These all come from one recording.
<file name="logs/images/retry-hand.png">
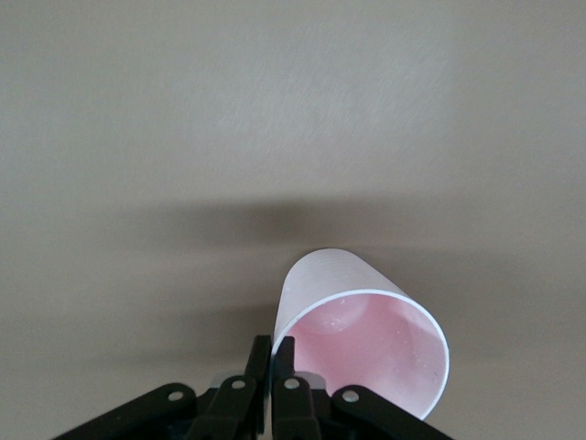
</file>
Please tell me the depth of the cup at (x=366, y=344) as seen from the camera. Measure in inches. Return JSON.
{"answer_in": 7.8}

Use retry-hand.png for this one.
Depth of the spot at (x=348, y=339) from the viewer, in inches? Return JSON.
{"answer_in": 8.4}

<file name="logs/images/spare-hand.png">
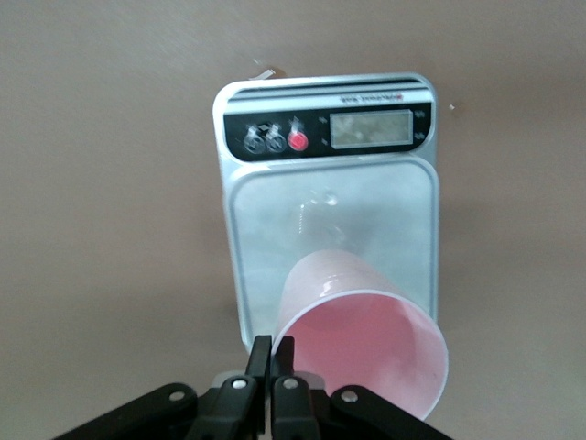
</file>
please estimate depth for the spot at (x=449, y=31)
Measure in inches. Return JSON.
{"answer_in": 9.5}

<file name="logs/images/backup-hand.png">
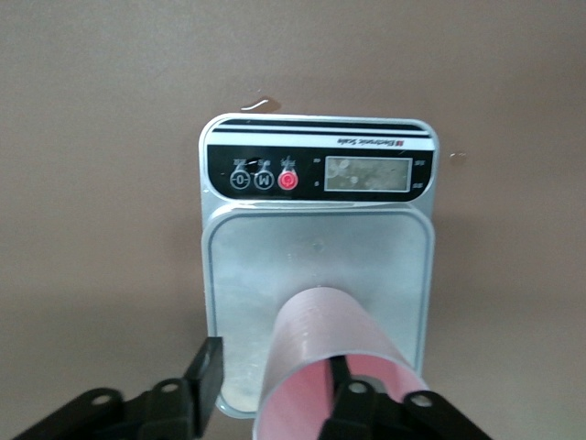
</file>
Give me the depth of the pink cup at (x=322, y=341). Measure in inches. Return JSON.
{"answer_in": 6.0}

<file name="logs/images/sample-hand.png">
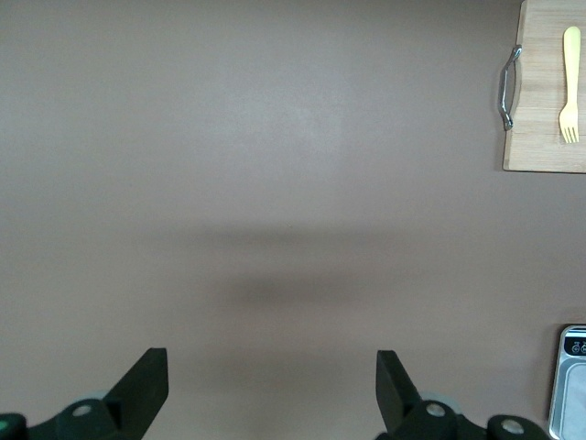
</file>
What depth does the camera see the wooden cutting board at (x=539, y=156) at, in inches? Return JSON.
{"answer_in": 20.8}

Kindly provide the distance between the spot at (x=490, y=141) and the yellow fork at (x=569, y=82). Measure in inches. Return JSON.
{"answer_in": 5.1}

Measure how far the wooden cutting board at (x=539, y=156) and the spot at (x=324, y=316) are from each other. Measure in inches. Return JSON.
{"answer_in": 16.1}

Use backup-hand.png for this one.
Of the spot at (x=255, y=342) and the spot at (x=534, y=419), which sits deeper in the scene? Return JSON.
{"answer": "spot at (x=534, y=419)"}

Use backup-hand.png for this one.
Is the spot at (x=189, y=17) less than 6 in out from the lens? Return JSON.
{"answer": false}

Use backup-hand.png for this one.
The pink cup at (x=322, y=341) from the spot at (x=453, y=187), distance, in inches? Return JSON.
{"answer_in": 6.3}

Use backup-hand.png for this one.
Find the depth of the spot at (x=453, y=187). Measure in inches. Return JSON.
{"answer_in": 9.8}

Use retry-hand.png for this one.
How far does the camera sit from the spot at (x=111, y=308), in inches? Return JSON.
{"answer_in": 9.2}

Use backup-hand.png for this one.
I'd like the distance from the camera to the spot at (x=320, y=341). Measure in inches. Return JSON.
{"answer_in": 6.0}

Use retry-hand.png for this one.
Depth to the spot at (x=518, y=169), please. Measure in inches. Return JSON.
{"answer_in": 8.7}

